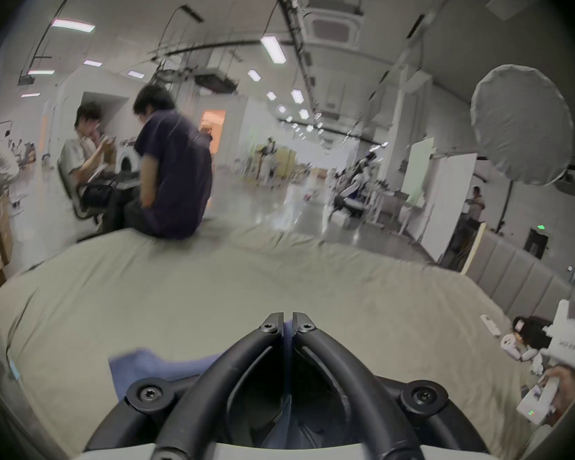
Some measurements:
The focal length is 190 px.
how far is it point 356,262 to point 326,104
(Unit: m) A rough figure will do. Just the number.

7.9

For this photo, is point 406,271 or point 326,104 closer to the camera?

point 406,271

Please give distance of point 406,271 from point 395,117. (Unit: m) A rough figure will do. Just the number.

6.2

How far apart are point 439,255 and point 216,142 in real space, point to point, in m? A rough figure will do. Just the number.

7.5

